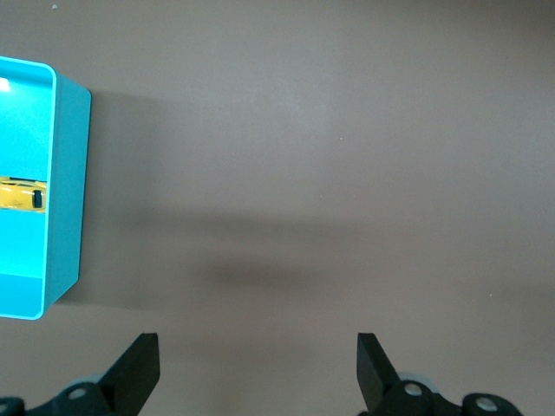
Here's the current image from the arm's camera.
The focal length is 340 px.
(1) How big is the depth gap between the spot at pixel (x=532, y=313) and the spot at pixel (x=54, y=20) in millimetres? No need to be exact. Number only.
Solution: 119
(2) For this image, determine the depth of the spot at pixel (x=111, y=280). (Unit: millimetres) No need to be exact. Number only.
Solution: 536
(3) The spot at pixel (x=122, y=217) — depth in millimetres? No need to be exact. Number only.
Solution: 519
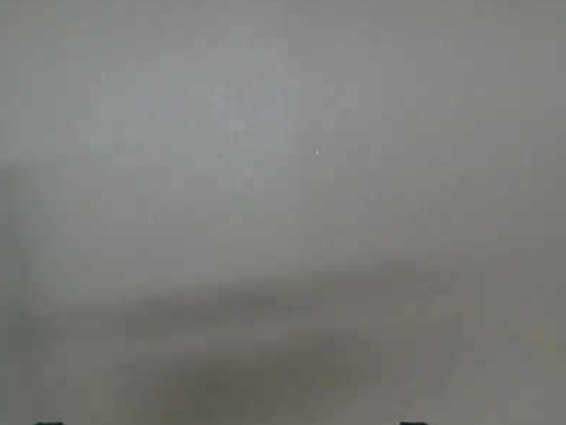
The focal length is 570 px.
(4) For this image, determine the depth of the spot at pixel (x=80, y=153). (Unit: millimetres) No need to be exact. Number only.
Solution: 506
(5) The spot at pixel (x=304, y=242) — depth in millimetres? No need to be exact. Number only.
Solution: 527
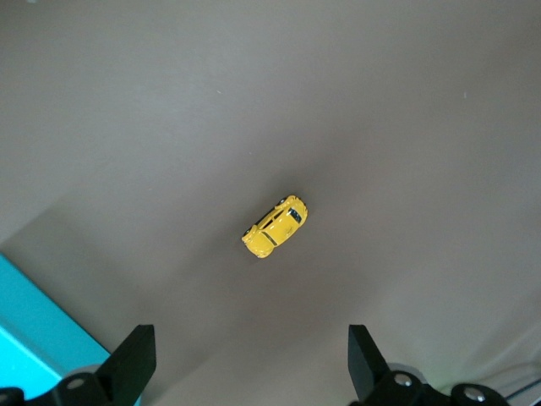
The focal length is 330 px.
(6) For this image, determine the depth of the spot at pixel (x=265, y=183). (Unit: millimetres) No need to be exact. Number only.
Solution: 487
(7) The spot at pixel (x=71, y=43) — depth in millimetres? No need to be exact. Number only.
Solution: 405
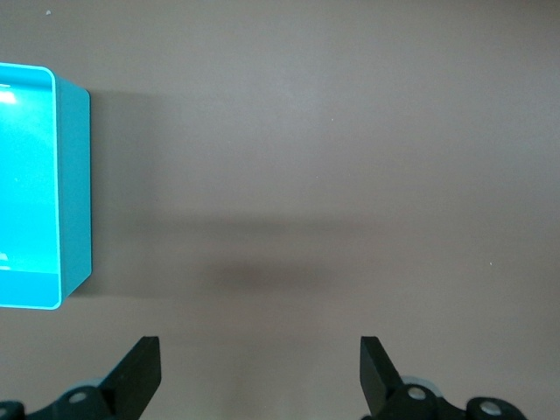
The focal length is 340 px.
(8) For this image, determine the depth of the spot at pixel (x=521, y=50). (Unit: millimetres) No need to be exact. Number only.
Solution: 523
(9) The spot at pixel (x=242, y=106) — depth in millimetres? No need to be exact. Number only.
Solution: 524
